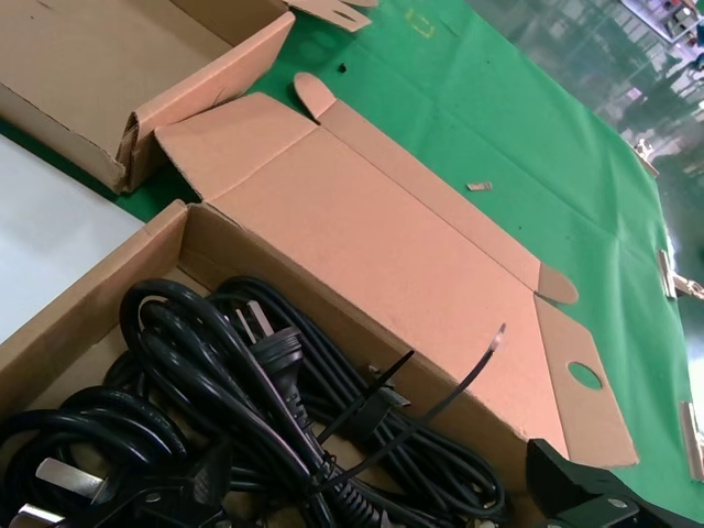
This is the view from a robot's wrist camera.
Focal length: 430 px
Pixel column 263, row 370 is how far from the camera?
Options: 4.1 inches | 6.5 inches | 10.4 inches
6.5 inches
What distance is pixel column 286, row 41 from the camera at?
Options: 27.8 inches | 8.1 inches | 15.0 inches
15.0 inches
what is distance of pixel column 536, row 22 to the camera
Options: 72.3 inches | 128.2 inches
128.2 inches
I'm wondering how far pixel column 263, row 370 is from pixel column 678, row 43.
Options: 132.6 inches | 598.1 inches | 281.6 inches | 62.4 inches
281.6 inches
Give me the range from the camera to pixel column 483, row 295.
Options: 12.0 inches | 6.2 inches | 23.2 inches
12.0 inches
Please determine how far apart pixel column 286, row 41 and pixel column 212, row 85 are.
Options: 3.1 inches | 6.5 inches
6.5 inches
How far away does pixel column 212, row 85 sit from the point where this was shot?
Options: 9.8 inches | 6.5 inches
9.8 inches
